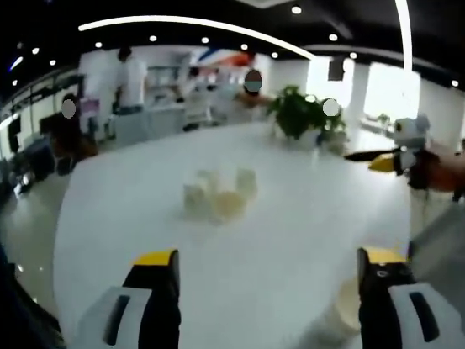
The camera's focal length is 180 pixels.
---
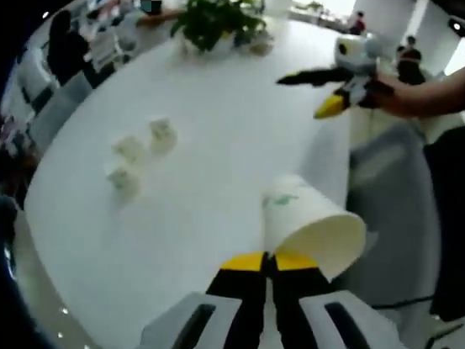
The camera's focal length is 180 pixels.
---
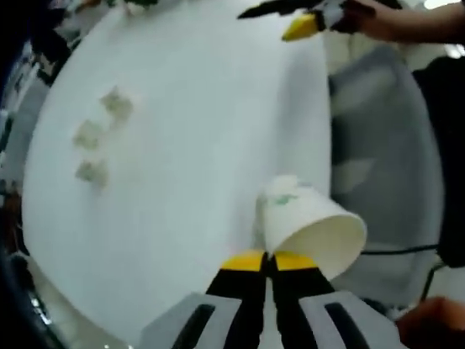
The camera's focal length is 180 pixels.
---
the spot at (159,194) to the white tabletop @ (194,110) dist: 6 in
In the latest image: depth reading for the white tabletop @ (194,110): 12 in
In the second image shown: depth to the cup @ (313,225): 4 in
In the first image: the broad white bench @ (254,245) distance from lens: 12 in
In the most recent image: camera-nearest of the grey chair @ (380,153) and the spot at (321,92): the grey chair @ (380,153)
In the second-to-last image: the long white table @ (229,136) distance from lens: 16 in
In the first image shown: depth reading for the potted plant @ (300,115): 28 in
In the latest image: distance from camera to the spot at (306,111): 12 in
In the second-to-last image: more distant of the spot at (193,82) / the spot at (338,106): the spot at (193,82)
